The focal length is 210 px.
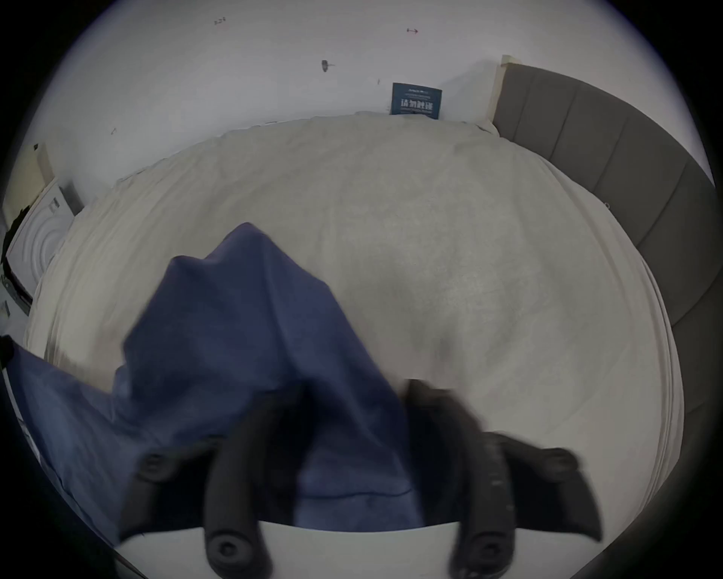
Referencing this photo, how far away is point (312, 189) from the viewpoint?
19.9 centimetres

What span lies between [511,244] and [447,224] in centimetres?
6.5

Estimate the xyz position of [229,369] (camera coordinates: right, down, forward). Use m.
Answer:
(-0.061, 0.036, 0.082)

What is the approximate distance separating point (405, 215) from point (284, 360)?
0.490 ft

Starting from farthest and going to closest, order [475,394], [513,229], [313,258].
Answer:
[513,229], [313,258], [475,394]

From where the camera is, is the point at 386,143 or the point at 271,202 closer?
the point at 271,202

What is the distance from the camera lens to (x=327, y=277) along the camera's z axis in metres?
0.14

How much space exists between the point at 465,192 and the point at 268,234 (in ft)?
0.68

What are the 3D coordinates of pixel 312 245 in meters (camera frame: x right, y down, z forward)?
(-0.037, -0.034, 0.156)

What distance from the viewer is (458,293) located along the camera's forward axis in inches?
5.29

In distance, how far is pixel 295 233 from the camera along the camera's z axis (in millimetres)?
163

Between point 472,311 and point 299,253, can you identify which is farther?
point 299,253

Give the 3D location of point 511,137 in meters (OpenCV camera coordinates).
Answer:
(0.448, -0.454, 0.423)

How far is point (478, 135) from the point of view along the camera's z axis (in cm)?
40.2

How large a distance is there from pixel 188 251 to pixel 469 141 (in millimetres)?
520

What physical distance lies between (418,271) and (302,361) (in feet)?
0.32

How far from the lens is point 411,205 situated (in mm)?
185

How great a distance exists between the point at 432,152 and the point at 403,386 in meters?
0.33

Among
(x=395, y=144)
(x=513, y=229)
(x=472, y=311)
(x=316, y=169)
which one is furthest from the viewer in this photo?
(x=395, y=144)

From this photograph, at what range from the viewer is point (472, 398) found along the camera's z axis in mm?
99

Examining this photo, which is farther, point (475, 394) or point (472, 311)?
point (472, 311)

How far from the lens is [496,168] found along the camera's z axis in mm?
259

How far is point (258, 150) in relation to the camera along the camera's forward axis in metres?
0.30
